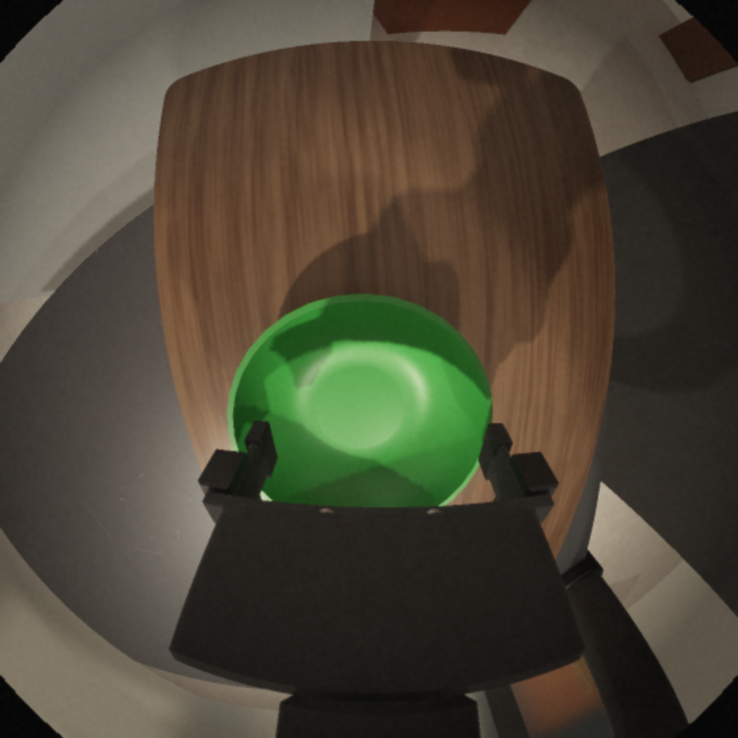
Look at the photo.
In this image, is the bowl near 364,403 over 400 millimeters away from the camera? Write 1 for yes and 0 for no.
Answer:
0
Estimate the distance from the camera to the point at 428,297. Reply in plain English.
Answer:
164 millimeters.
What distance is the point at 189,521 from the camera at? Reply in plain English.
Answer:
Looks like 200 millimeters.
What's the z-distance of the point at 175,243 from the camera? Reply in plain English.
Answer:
Approximately 144 millimeters.
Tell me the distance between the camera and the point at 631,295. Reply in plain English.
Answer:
Somewhere near 387 millimeters.
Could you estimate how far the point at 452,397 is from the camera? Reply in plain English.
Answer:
Approximately 162 millimeters.
